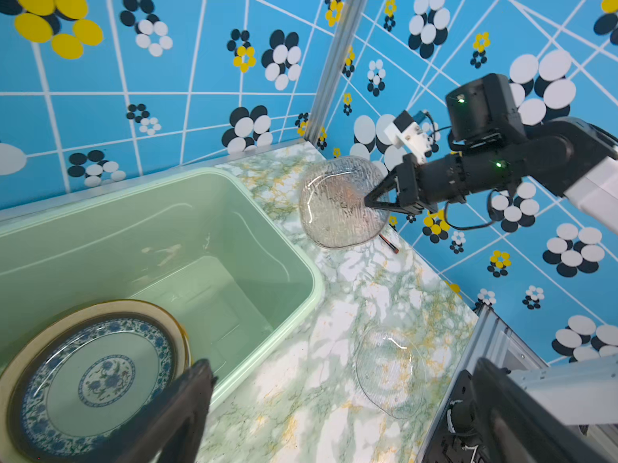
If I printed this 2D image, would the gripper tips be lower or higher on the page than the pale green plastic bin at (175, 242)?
In the 2D image, the gripper tips appear lower than the pale green plastic bin at (175, 242).
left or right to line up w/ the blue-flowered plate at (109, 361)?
Left, as far as I can tell.
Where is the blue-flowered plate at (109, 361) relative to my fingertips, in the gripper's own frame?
The hand-frame displacement from the fingertips to the blue-flowered plate at (109, 361) is 293 mm left, 215 mm down and 170 mm forward.
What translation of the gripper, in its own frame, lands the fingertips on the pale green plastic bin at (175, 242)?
The fingertips will meet the pale green plastic bin at (175, 242) after a gripper-frame move of 265 mm left, 136 mm down and 312 mm forward.
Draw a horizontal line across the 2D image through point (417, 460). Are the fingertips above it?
Yes.
